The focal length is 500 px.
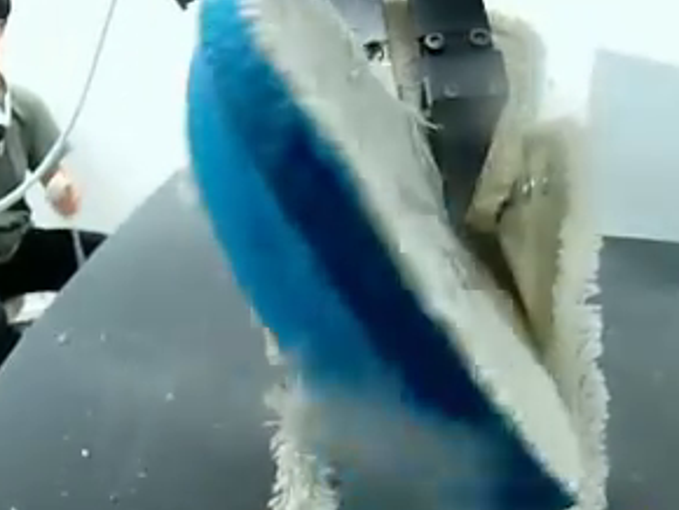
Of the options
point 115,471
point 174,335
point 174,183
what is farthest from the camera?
point 174,183

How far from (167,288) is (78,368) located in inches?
3.21

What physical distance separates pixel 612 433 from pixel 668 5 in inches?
74.30

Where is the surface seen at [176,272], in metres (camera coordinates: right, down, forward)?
(-0.104, 0.007, 0.305)

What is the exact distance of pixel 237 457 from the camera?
156mm

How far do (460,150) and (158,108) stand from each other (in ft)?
5.37

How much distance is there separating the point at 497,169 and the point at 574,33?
1.68 meters

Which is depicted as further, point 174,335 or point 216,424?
point 174,335

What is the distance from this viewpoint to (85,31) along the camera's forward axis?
1408mm

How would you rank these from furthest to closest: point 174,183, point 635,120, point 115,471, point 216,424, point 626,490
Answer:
1. point 174,183
2. point 635,120
3. point 216,424
4. point 115,471
5. point 626,490

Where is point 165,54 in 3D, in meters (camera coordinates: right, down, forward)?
(-0.591, -0.673, 1.477)

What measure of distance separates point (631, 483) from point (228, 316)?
0.647 ft

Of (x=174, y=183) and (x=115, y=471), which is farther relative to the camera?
(x=174, y=183)

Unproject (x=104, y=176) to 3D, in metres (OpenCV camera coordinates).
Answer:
(-0.851, -0.314, 1.637)

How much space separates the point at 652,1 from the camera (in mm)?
1356

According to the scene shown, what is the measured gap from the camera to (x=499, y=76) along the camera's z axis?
0.13m

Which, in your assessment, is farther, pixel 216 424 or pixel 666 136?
pixel 666 136

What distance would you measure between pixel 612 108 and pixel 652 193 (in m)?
0.07

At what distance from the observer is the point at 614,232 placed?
33.3 cm

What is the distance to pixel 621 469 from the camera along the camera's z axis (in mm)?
135

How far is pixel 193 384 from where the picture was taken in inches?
7.72

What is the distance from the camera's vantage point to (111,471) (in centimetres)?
15.2

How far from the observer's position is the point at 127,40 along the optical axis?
1.45 metres
